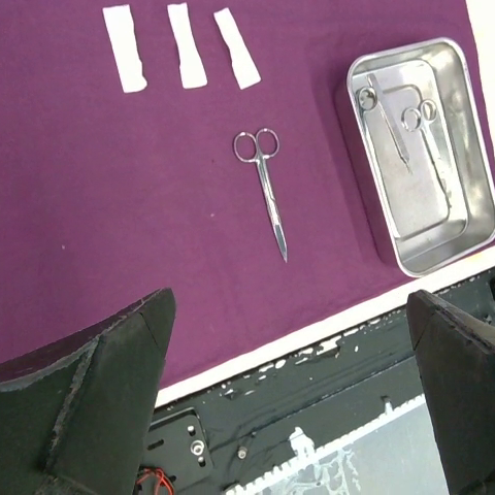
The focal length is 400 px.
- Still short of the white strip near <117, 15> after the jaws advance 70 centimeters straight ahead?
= no
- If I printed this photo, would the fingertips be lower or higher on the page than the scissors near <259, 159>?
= lower
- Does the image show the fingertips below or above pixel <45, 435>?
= above
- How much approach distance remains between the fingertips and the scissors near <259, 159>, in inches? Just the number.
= 10.0
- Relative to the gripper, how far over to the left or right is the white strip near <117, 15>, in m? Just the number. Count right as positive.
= -0.157
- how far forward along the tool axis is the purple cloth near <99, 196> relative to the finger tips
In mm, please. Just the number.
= 184
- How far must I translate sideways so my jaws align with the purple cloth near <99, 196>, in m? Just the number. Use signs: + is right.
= -0.173
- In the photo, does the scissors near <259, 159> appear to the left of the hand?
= yes
